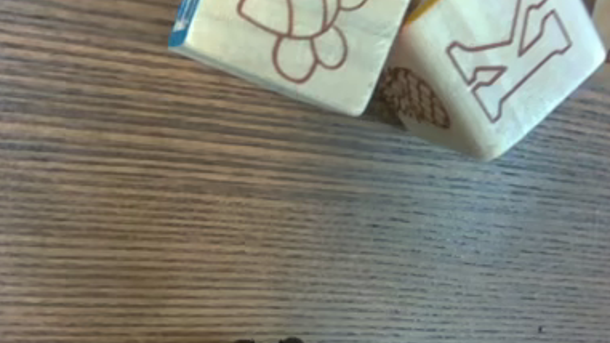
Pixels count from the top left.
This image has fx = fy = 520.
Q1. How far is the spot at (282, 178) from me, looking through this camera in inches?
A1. 4.6 inches

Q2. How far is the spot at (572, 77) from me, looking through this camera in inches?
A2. 3.8 inches

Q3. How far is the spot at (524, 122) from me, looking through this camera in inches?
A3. 3.7 inches

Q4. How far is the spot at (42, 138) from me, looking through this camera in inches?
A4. 3.9 inches

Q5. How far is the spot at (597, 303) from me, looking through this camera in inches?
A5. 6.2 inches

